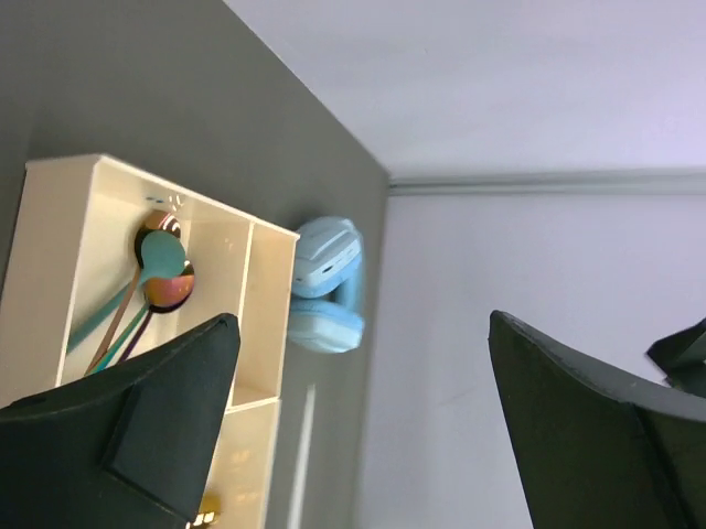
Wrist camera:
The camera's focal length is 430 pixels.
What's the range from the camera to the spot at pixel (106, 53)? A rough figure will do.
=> The z-distance from the camera to the spot at pixel (106, 53) is 32 cm.
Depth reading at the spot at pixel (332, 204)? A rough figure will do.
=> Relative to the camera, the spot at pixel (332, 204) sits at a depth of 67 cm.
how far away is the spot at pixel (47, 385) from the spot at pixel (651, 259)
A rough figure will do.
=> Measured in 3D, the distance from the spot at pixel (651, 259) to the spot at pixel (47, 385) is 85 cm.
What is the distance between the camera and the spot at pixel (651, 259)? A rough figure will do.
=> The spot at pixel (651, 259) sits 74 cm from the camera.
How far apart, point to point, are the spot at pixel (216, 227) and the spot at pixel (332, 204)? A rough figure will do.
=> The vector from the spot at pixel (216, 227) to the spot at pixel (332, 204) has a length of 29 cm.
